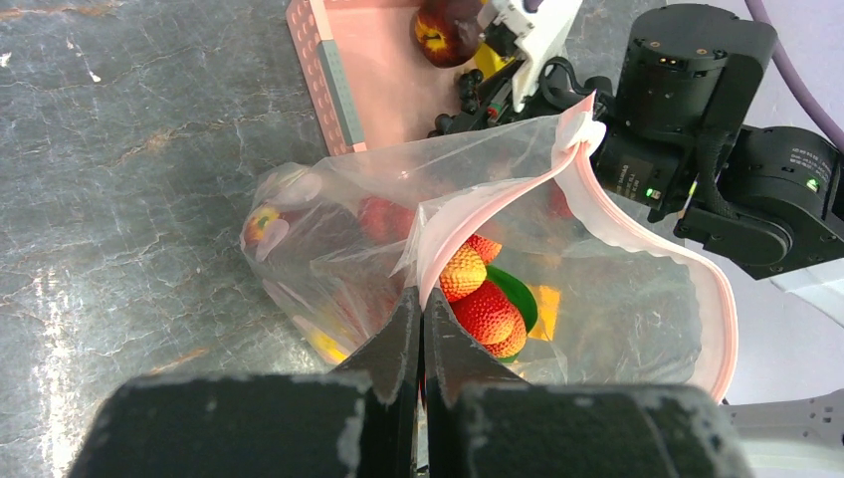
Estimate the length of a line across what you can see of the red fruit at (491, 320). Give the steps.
True span ≈ 3.4 cm
Edge pixels: (471, 294), (506, 339)
Apparent span = √((506 − 471)² + (339 − 294)²) = 57 px
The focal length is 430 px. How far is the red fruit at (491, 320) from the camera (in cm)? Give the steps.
Depth = focal length × true span ÷ apparent span = 430 × 3.4 ÷ 57 = 25.6 cm
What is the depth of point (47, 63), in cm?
29.5
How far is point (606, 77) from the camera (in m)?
0.674
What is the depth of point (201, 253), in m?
0.345
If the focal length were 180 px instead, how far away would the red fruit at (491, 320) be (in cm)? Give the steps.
Depth = focal length × true span ÷ apparent span = 180 × 3.4 ÷ 57 = 10.7 cm
